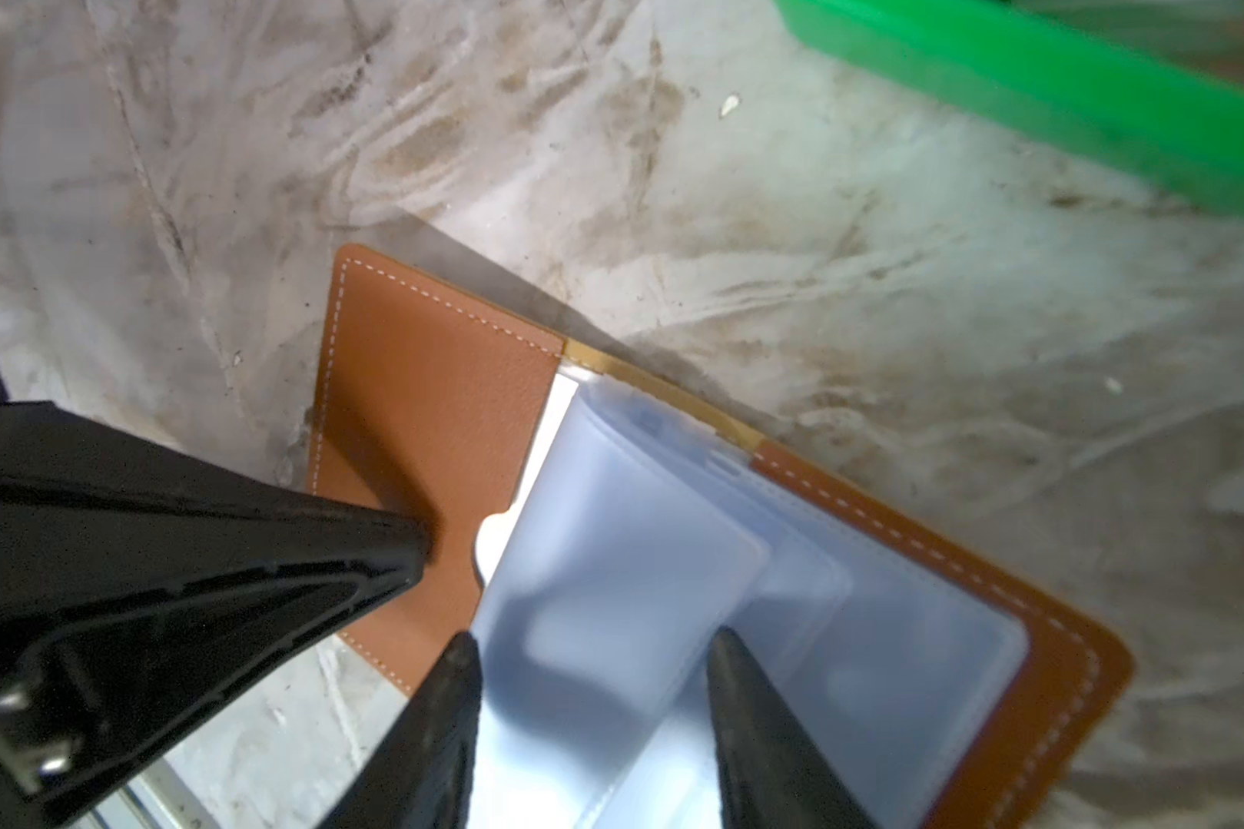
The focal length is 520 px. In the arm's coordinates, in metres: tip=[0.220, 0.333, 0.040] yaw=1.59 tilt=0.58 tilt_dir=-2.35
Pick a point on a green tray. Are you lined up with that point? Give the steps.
Green tray: at (910, 14)
Going straight down, the gripper lands at: (605, 634)
Gap right in the image ≈ 0.046 m
Gap up in the image ≈ 0.087 m
Image right, in the arm's axes = (cos(yaw), sin(yaw)) = (cos(1.59), sin(1.59)) = (-0.019, 1.000)
Image up, in the arm's axes = (-sin(yaw), cos(yaw)) = (-1.000, -0.019)
Move = gap right × image right + gap up × image up = 0.046 × (-0.019, 1.000) + 0.087 × (-1.000, -0.019) = (-0.088, 0.044) m
Goal = tip + move = (0.220, 0.333) + (-0.088, 0.044) = (0.132, 0.377) m
Length of the move = √((-0.088)² + 0.044²) = 0.098 m
Lined up (within 0.02 m)? 0.098 ≥ 0.02, so no
